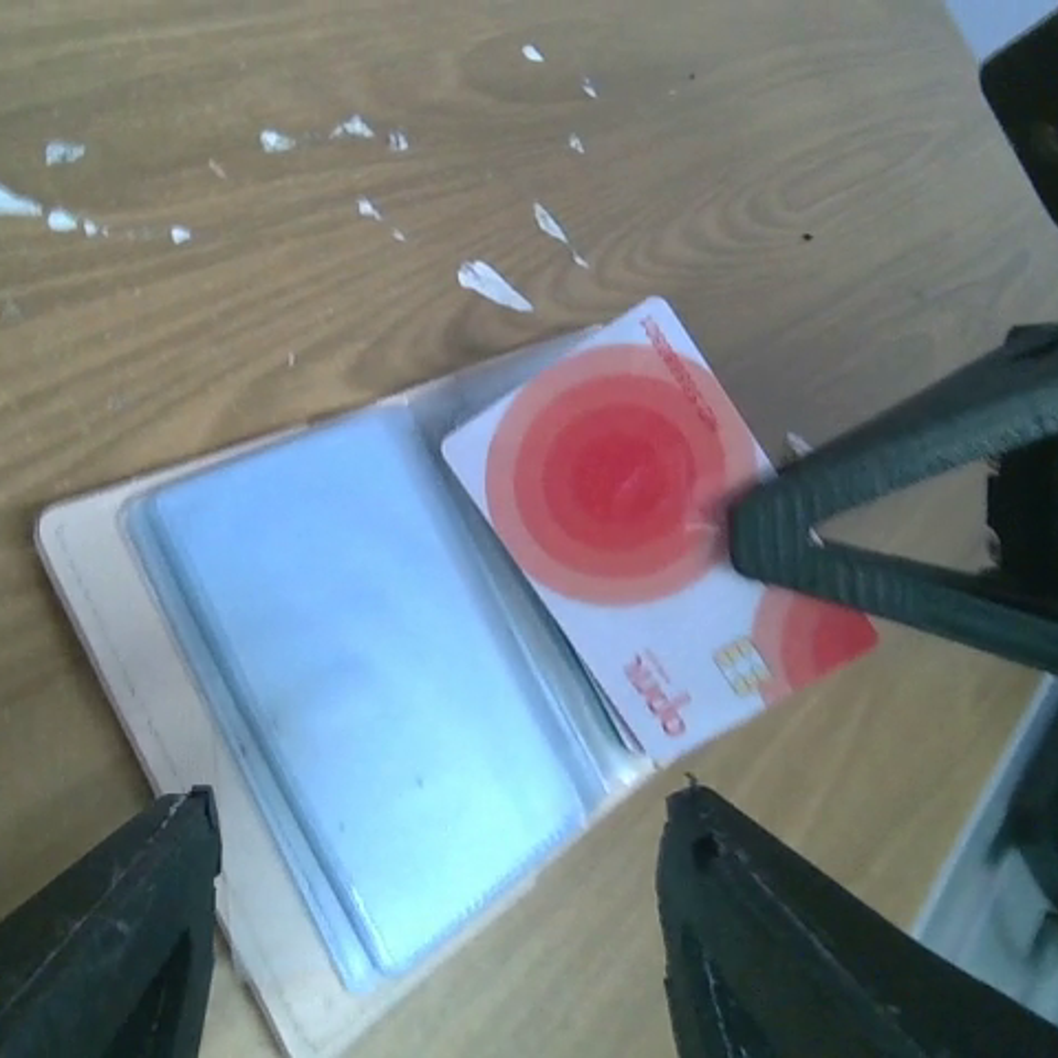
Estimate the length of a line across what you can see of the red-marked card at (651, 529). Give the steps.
True size ≈ 8.2 cm
Edges: (550, 369), (763, 706)
Apparent size = √((763 - 550)² + (706 - 369)²) = 399 px
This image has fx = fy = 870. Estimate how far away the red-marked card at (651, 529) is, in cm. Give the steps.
Distance = focal length × true size / apparent size = 870 × 8.2 / 399 = 17.9 cm
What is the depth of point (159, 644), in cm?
15.3
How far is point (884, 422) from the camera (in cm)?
16.8
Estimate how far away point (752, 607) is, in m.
0.173
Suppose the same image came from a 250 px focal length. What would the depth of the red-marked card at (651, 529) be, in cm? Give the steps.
Distance = focal length × true size / apparent size = 250 × 8.2 / 399 = 5.1 cm
